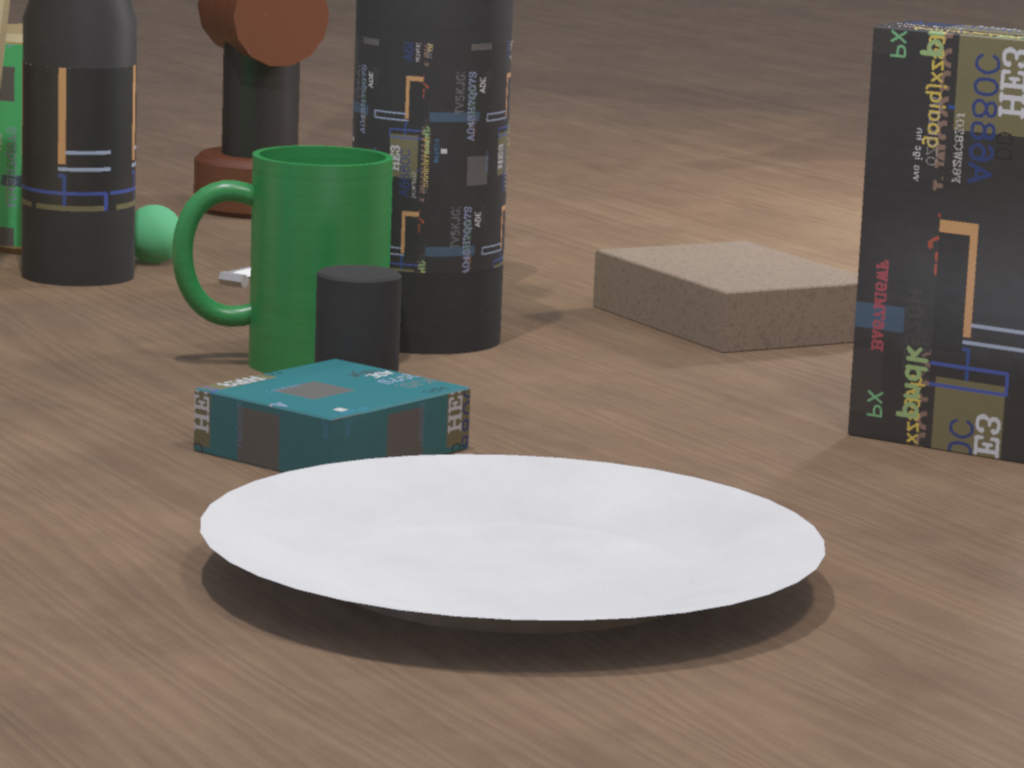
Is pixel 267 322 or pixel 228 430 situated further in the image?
pixel 267 322

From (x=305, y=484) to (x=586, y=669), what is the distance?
197 millimetres

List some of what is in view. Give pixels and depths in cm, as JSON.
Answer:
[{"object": "mug", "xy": [292, 241], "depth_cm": 140.5}, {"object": "ball", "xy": [154, 233], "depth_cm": 167.4}]

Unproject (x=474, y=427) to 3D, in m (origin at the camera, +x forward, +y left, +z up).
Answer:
(1.336, 0.016, -0.019)

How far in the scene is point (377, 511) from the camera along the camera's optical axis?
1158 millimetres

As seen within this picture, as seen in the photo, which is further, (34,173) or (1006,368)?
(34,173)

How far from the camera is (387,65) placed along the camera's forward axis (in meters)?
1.46

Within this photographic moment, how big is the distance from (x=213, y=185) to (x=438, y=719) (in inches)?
20.56

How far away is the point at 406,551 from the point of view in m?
1.12

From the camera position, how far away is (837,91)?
2607 mm

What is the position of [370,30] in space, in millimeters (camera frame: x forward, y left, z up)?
(1463, 67, 168)

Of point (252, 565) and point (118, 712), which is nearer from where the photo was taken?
point (118, 712)

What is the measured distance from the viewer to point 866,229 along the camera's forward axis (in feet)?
4.36

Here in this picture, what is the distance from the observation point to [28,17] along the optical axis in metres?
1.60

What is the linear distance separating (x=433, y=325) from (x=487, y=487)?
0.991 ft

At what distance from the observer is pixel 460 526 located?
3.799ft

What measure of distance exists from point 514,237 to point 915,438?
0.53 metres

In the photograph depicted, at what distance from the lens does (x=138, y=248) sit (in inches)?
66.06
